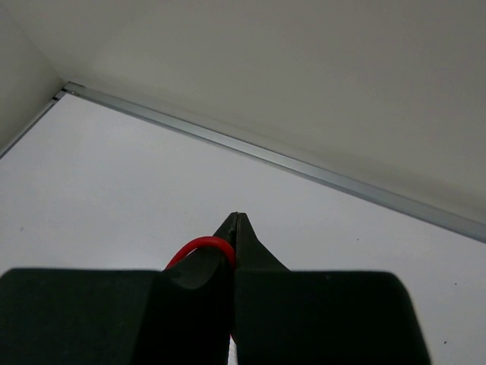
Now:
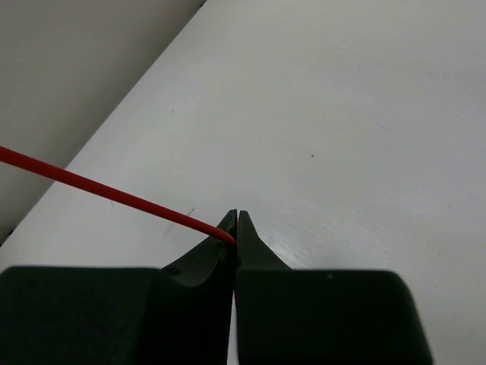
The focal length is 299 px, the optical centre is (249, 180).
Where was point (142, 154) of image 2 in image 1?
out of view
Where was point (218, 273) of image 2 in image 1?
on the gripper
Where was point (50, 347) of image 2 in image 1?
on the gripper
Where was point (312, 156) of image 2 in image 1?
hidden
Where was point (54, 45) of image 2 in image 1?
out of view
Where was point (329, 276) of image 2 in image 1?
on the gripper
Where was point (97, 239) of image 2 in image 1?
out of view
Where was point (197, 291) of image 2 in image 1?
on the gripper
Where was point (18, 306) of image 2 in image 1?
on the gripper
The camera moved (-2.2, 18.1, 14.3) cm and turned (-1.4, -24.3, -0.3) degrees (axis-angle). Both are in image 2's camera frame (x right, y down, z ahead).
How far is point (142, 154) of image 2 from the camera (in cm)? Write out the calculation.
Match in image 1: out of view, so can't triangulate
Depth by eye ≈ 45.9 cm
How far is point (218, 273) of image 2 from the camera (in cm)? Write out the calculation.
Match in image 1: it moves with the camera, so can't triangulate
Depth by eye ≈ 7.7 cm
